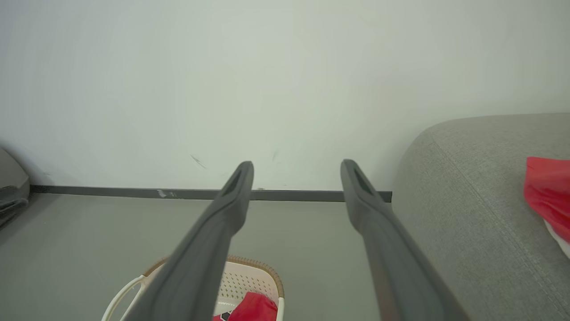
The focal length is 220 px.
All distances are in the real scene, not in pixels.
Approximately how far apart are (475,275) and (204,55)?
23.21 inches

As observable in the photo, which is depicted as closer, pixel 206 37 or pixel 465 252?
pixel 465 252

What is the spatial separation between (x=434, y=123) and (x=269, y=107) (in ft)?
1.25

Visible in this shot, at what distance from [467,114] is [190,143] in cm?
70.1

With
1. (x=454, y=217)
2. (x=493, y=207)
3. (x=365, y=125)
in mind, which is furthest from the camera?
(x=365, y=125)

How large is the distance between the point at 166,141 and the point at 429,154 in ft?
2.17

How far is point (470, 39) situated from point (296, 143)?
408 mm

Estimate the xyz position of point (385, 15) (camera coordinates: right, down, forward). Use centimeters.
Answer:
(18.0, -25.9, 39.1)

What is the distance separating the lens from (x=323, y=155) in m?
0.60

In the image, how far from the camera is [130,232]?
2.277 feet

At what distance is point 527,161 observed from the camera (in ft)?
0.77

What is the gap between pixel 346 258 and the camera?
54.7 cm

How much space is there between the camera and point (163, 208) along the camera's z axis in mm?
764

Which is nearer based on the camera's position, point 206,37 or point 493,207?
point 493,207

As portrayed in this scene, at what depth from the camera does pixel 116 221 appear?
2.416ft

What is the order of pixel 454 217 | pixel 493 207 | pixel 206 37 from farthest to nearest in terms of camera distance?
pixel 206 37 → pixel 454 217 → pixel 493 207

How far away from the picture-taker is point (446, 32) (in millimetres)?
390

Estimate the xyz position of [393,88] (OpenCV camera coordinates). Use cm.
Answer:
(23.0, -15.0, 46.5)

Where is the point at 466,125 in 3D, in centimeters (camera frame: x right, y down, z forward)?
(30.3, -5.5, 36.3)

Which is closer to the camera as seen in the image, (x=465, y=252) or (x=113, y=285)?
(x=465, y=252)

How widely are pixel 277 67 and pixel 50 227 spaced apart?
96.9 cm

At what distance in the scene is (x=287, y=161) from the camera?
62.9 centimetres

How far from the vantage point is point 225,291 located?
0.48 meters
